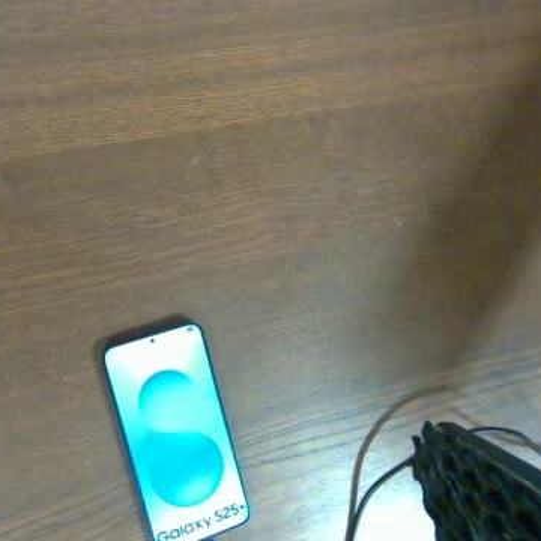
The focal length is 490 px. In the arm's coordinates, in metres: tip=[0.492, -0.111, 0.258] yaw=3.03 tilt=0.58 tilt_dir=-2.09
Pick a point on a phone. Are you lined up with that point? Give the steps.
Phone: pixel (163, 383)
Spot straight below the gripper: (108, 341)
Error right in the picture ≈ 0.038 m
Error up in the picture ≈ -0.029 m
Picture right, in the arm's axes = (cos(yaw), sin(yaw)) = (cos(3.03), sin(3.03)) = (-0.994, 0.111)
Picture up, in the arm's axes = (-sin(yaw), cos(yaw)) = (-0.111, -0.994)
Move = error right × picture right + error up × picture up = 0.038 × (-0.994, 0.111) + (-0.029) × (-0.111, -0.994) = (-0.035, 0.033) m
Target = tip + move = (0.492, -0.111) + (-0.035, 0.033) = (0.457, -0.078) m
Length of the move = √((-0.035)² + 0.033²) = 0.048 m
Lined up (within 0.02 m)? 0.048 ≥ 0.02, so no
